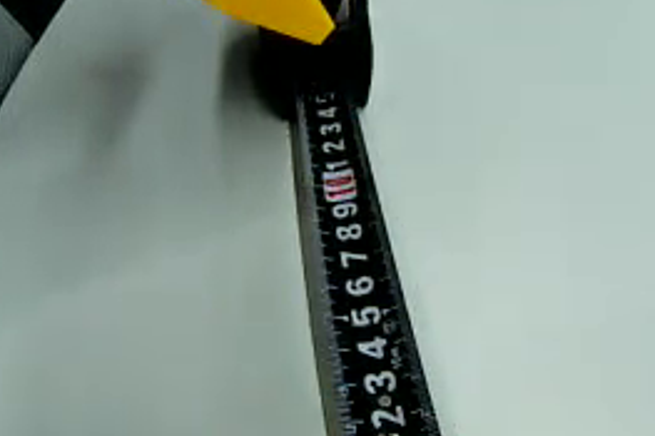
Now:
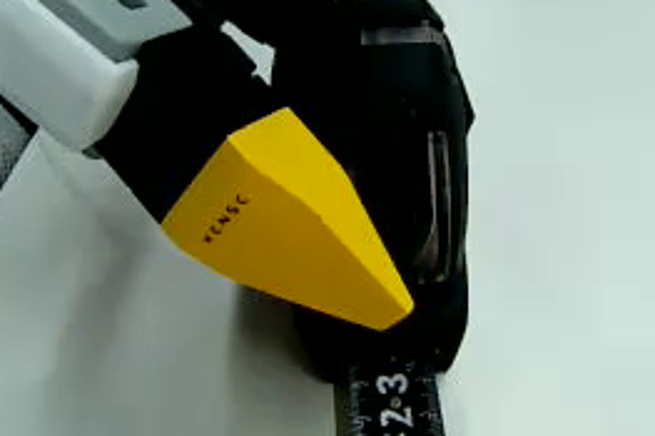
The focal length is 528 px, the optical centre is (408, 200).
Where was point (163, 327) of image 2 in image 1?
[163, 119]
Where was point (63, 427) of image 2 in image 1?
[86, 193]
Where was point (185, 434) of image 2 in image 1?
[182, 173]
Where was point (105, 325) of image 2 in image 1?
[118, 127]
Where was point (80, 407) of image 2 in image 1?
[100, 177]
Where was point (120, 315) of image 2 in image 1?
[129, 119]
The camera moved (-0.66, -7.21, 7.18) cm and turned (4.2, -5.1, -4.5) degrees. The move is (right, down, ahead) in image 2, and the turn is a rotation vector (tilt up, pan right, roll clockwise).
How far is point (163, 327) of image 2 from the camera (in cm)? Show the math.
Same point in image 1: (163, 119)
Lens distortion: too large to triangulate
Estimated depth ≈ 16.2 cm
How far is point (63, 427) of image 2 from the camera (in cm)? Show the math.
Same point in image 1: (86, 193)
Lens distortion: too large to triangulate
Estimated depth ≈ 13.3 cm
